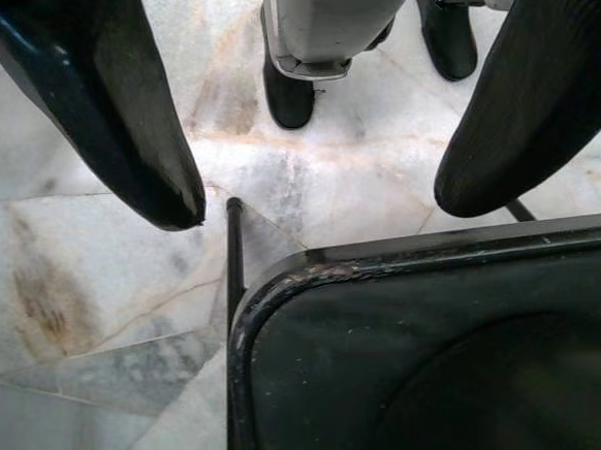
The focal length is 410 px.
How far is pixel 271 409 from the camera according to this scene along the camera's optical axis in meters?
0.246

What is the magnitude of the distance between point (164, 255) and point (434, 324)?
502 millimetres

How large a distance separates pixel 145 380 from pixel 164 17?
1.873 feet

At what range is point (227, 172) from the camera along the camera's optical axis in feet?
2.075

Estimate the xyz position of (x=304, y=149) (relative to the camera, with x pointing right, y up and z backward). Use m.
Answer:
(0.006, 0.117, -0.633)

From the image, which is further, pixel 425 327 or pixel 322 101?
pixel 322 101

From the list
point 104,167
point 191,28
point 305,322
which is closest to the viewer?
point 104,167

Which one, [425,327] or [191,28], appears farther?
[191,28]

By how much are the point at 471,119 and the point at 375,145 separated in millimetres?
563

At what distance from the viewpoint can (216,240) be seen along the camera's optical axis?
646 mm

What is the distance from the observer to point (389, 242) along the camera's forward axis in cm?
26.5

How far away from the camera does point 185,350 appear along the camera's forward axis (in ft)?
2.205

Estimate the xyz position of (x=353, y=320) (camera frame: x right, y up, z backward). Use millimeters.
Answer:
(31, -56, -238)

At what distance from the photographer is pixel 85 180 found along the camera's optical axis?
2.041 feet

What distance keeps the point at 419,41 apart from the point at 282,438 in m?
0.583

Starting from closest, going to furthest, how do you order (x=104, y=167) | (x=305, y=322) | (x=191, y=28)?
(x=104, y=167) < (x=305, y=322) < (x=191, y=28)

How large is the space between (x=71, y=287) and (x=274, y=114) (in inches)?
16.63

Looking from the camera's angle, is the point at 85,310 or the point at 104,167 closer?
the point at 104,167

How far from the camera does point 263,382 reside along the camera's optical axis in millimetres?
242

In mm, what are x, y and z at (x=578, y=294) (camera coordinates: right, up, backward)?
(170, -43, -245)

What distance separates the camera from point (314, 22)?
0.234m

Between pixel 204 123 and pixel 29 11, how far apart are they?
58.1 centimetres

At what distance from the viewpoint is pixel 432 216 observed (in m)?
0.655
